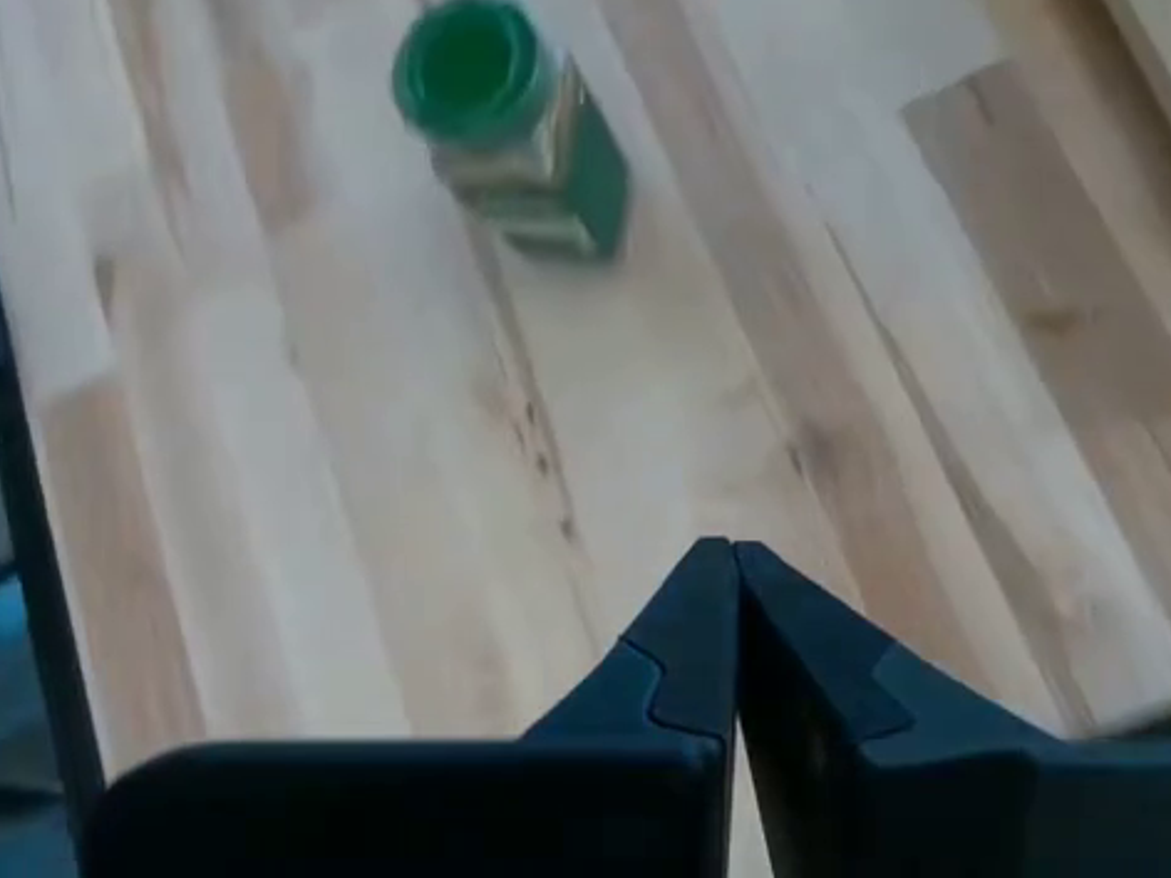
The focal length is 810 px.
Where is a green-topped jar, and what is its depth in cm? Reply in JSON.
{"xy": [489, 93], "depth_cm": 22.1}
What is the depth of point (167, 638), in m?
0.336
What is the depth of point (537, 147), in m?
0.235
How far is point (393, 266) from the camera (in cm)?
34.0
